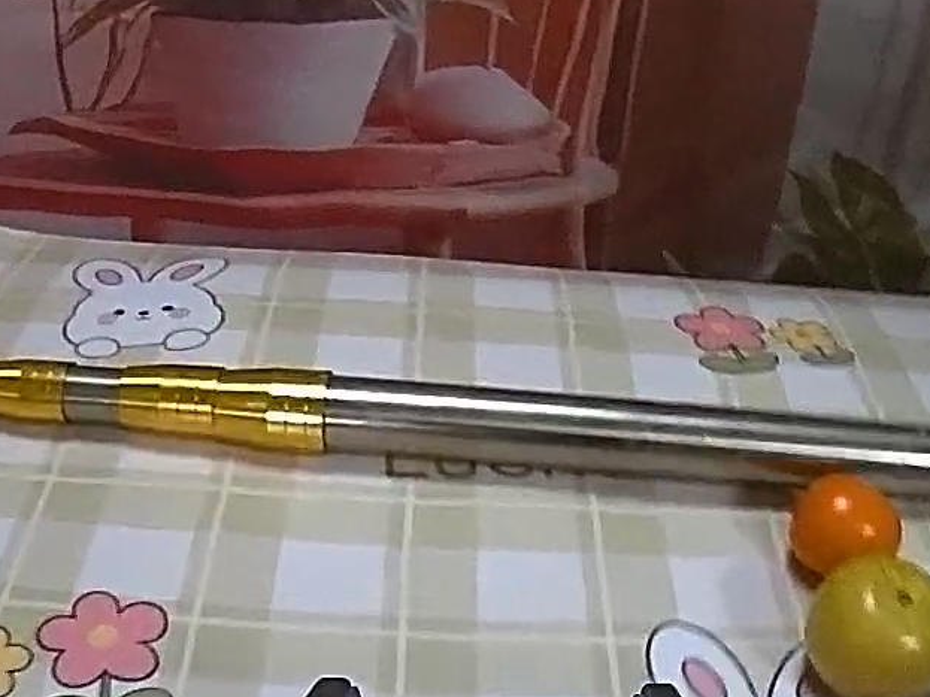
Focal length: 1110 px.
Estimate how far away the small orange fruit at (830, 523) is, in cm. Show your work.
Physical span ≈ 3.8 cm
Endpoints: (788, 538), (890, 503)
Apparent span = √((890 − 788)² + (538 − 503)²) = 108 px
Depth = focal length × physical span ÷ apparent span = 1110 × 3.8 ÷ 108 = 39.1 cm
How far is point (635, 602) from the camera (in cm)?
36.3
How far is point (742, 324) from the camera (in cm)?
51.0
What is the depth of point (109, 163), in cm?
65.9
